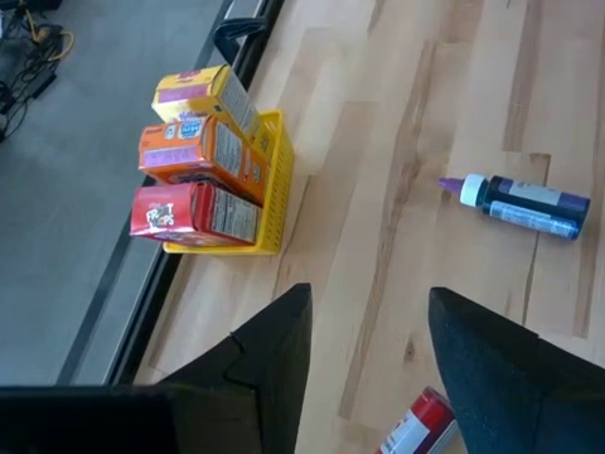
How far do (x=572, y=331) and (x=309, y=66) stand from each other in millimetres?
401

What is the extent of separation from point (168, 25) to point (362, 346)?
236.0 cm

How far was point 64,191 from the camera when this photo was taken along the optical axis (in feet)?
6.852

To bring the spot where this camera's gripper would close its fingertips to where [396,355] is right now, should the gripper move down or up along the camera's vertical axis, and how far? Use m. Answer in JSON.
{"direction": "down", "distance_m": 0.089}

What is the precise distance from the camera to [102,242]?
1.848 meters

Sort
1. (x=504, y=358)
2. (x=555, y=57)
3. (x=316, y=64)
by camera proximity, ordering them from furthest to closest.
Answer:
(x=316, y=64) > (x=555, y=57) > (x=504, y=358)

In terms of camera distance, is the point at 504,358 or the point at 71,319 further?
the point at 71,319

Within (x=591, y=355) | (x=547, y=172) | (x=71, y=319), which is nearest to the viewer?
(x=591, y=355)

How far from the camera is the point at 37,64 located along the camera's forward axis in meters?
2.576

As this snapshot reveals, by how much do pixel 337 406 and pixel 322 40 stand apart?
1.385 feet

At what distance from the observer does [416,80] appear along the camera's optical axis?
1.424ft

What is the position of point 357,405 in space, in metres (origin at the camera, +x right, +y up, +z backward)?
(0.047, -0.151, -0.340)

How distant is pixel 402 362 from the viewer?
337 millimetres

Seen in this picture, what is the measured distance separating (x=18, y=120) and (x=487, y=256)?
289.3cm

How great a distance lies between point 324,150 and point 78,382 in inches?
63.70

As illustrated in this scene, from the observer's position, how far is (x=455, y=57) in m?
0.423

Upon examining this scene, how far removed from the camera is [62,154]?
2206 millimetres

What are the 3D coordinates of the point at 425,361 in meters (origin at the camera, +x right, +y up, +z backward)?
(0.102, -0.111, -0.330)

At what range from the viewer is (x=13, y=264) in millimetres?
2042

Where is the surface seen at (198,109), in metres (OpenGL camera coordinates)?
(-0.090, 0.103, -0.366)

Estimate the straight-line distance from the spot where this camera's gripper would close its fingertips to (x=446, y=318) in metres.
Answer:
0.024

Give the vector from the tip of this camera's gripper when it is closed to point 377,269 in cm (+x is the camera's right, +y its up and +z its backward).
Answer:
(5.2, -1.9, -26.8)

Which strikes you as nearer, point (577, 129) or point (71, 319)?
point (577, 129)

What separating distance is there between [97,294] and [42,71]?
1.590 metres

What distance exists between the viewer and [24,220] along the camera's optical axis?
2.131 metres

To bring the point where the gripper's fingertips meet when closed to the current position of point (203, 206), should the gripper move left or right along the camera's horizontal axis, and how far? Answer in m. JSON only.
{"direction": "left", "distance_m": 0.095}

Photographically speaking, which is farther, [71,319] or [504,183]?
[71,319]
